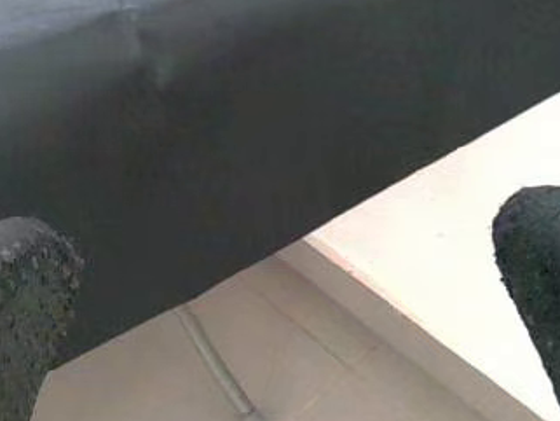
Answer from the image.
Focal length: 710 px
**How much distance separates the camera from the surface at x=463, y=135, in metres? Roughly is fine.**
0.35 metres

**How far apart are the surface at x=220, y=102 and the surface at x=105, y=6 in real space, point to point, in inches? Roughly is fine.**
2 inches

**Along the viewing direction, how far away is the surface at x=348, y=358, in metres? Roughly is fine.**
0.99 metres

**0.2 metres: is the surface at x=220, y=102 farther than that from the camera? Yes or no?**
yes

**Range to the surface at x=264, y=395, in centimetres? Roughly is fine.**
93 centimetres

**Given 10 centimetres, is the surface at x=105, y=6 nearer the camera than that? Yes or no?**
no

